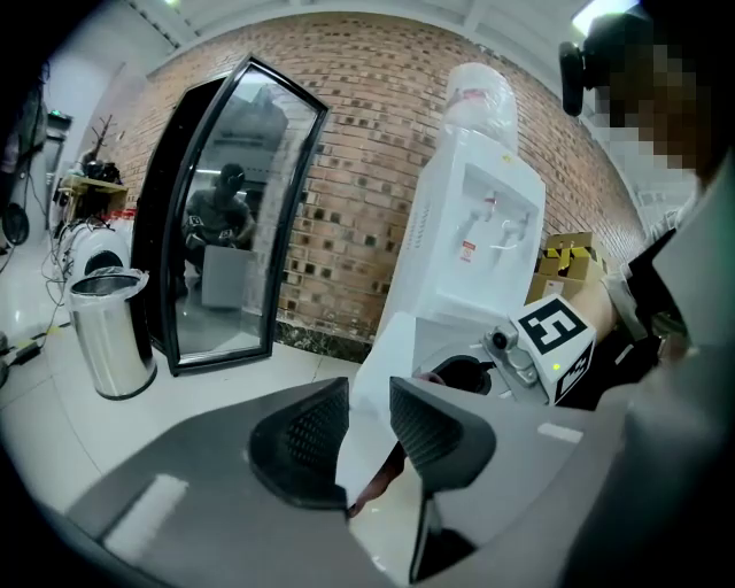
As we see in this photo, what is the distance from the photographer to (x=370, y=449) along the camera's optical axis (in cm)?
38.4

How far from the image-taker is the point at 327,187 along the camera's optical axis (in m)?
0.666

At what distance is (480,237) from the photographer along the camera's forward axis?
1.138ft

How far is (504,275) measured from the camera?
36.4cm

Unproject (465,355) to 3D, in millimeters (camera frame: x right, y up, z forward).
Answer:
(111, -71, 174)

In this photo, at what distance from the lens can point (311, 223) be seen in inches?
27.27

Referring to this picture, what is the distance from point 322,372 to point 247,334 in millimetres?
329

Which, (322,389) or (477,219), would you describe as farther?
(477,219)

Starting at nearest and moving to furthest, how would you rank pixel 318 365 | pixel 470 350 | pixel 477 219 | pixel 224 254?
pixel 470 350 → pixel 477 219 → pixel 224 254 → pixel 318 365

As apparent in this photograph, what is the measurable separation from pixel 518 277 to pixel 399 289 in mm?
325

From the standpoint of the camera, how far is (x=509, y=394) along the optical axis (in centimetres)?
11.5

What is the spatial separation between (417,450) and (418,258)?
1.204ft

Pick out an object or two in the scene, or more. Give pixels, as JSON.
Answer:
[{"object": "white door panel", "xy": [386, 378]}]

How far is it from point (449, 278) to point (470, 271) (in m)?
0.057

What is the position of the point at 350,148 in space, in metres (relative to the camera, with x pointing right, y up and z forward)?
(-0.072, 0.636, 0.633)

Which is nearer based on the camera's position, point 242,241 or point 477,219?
point 477,219

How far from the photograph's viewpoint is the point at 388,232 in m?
0.708

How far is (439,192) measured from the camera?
338mm
